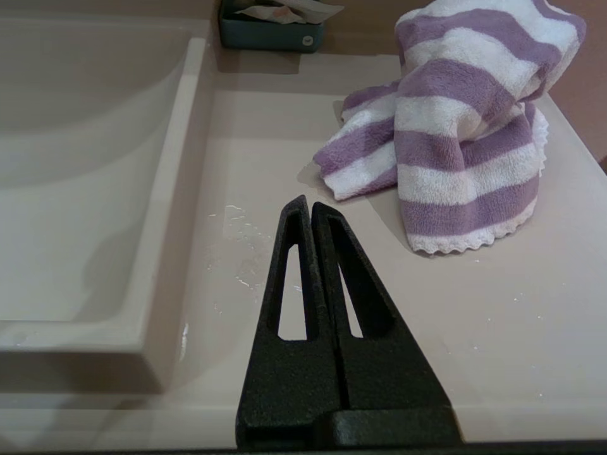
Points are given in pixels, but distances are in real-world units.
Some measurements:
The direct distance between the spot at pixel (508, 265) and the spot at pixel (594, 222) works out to 9.7 cm.
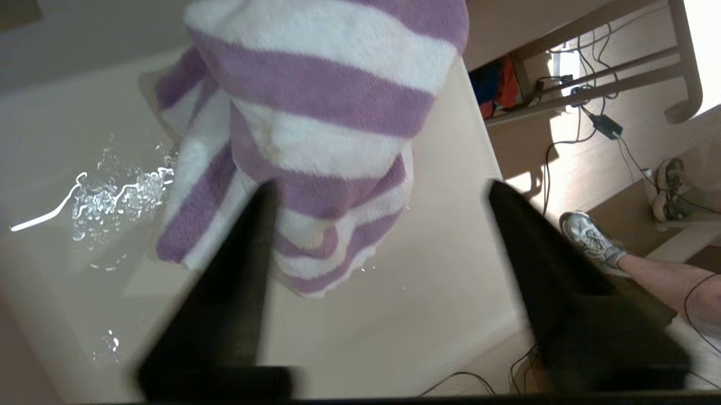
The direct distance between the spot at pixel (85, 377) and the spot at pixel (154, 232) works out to 10.6 cm.
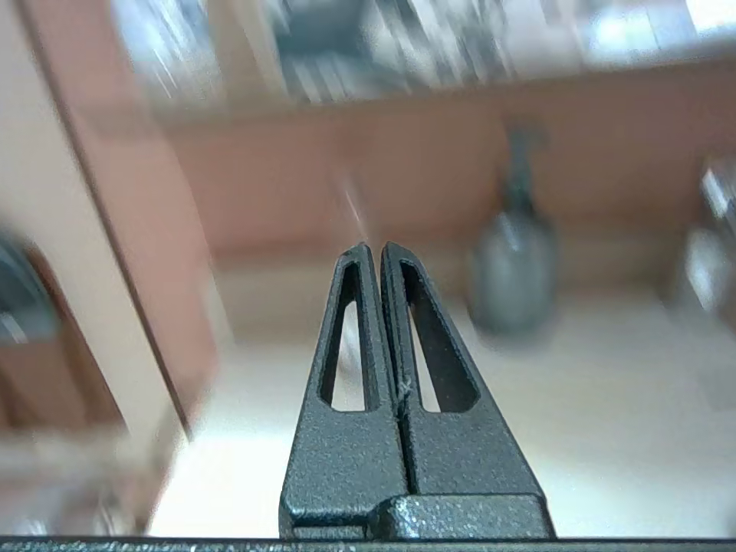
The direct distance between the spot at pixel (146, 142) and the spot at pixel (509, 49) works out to 34.7 cm.
